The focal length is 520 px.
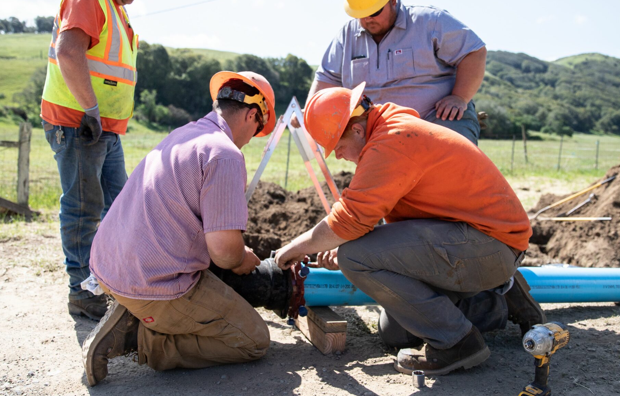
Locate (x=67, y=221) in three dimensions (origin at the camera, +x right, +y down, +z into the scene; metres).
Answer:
(-1.64, 0.15, 3.64)

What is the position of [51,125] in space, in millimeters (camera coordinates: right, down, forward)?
(-1722, -489, 3569)

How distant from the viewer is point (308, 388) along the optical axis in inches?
109

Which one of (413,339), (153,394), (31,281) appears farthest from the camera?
(31,281)

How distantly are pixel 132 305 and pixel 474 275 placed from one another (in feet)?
5.73

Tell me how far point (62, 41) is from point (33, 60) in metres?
80.0

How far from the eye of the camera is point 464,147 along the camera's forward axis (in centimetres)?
258

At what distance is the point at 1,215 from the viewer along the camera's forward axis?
7234 millimetres

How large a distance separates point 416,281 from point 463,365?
52 centimetres

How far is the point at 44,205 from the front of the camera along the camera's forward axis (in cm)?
805

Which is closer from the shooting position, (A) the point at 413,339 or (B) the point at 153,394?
(B) the point at 153,394

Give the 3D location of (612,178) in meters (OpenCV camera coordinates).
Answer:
(5.00, -0.33, 8.34)

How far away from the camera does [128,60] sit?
3.65 m

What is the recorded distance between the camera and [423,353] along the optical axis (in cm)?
296

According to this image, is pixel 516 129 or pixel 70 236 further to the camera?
pixel 516 129

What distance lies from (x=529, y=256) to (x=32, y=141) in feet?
99.4

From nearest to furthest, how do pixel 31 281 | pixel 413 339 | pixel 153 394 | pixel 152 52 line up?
pixel 153 394, pixel 413 339, pixel 31 281, pixel 152 52

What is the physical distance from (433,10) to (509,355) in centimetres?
234

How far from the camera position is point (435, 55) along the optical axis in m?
3.58

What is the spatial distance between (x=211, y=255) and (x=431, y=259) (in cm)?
110

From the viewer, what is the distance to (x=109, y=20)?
11.3 feet

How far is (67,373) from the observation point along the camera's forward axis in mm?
2937

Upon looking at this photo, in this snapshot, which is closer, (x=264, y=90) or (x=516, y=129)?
(x=264, y=90)
